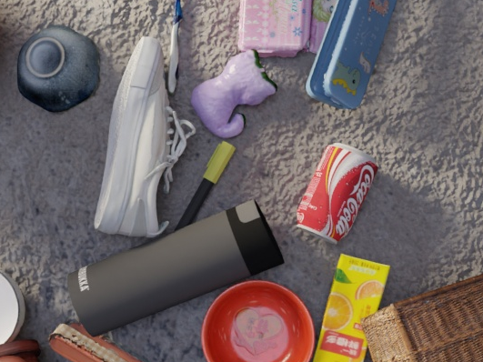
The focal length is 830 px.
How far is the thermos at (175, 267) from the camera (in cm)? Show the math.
Opposite edges: (74, 310), (271, 229)
Physical span across the view ≈ 24.9 cm
Apparent span = √((271 − 74)² + (310 − 229)²) = 213 px
Depth = focal length × physical span ÷ apparent span = 830 × 24.9 ÷ 213 = 97.0 cm
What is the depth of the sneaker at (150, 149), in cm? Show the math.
Opposite edges: (154, 37), (114, 234)
Physical span across the view ≈ 24.0 cm
Apparent span = √((154 − 114)² + (234 − 37)²) = 201 px
Depth = focal length × physical span ÷ apparent span = 830 × 24.0 ÷ 201 = 99.1 cm
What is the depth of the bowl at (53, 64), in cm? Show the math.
Opposite edges: (58, 25), (58, 112)
Physical span across the view ≈ 10.7 cm
Apparent span = 112 − 25 = 87 px
Depth = focal length × physical span ÷ apparent span = 830 × 10.7 ÷ 87 = 102.1 cm
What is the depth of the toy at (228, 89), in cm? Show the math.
Opposite edges: (202, 123), (264, 71)
Physical span across the view ≈ 9.7 cm
Apparent span = √((264 − 202)² + (123 − 71)²) = 81 px
Depth = focal length × physical span ÷ apparent span = 830 × 9.7 ÷ 81 = 99.4 cm
